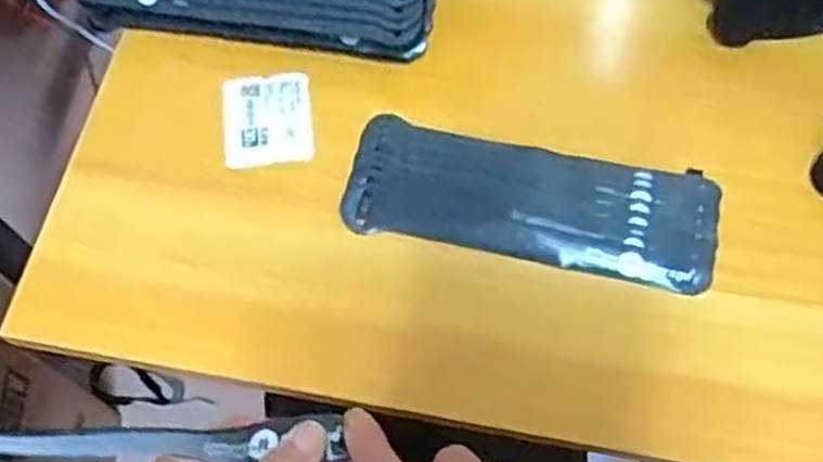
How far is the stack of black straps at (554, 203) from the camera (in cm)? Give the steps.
Endpoints: (350, 170), (718, 239)
True size ≈ 20.5 cm
Apparent size = √((718 − 350)² + (239 − 170)²) = 374 px
Focal length ≈ 840 px
Distance = focal length × true size / apparent size = 840 × 20.5 / 374 = 46.0 cm
